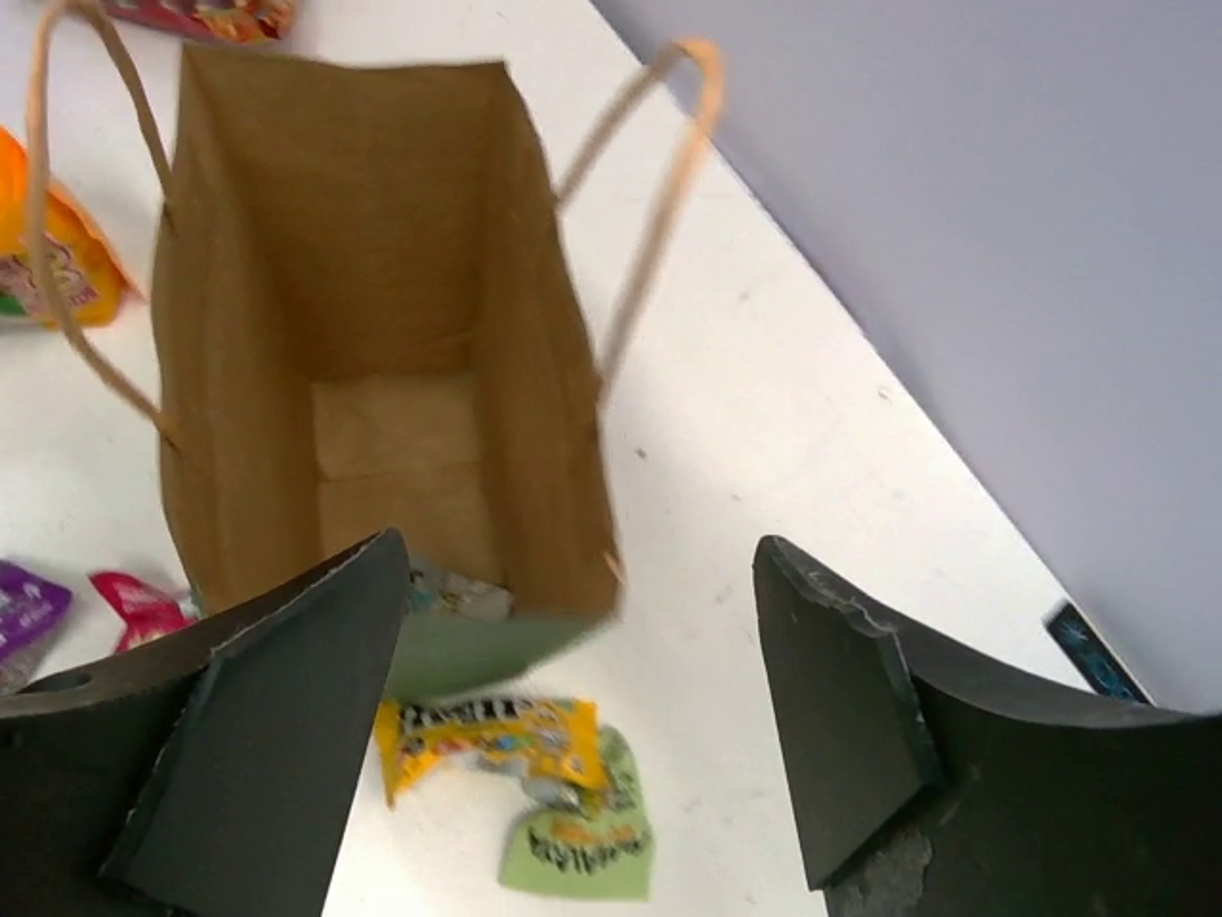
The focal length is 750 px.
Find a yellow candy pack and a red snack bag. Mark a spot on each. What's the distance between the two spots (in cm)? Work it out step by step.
Yellow candy pack: pixel (520, 736), depth: about 41.1 cm
Red snack bag: pixel (149, 612), depth: about 41.2 cm
Offset in the image plane: about 21.7 cm
Depth offset = 41.2 - 41.1 = 0.1 cm
Distance = sqrt(offset in the image plane^2 + depth offset^2) = sqrt(21.7^2 + 0.1^2) = 21.7 cm
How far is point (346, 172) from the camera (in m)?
0.31
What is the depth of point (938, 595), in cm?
54.3
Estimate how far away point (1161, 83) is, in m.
0.36
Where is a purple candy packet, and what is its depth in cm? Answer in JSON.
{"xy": [35, 602], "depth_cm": 39.6}
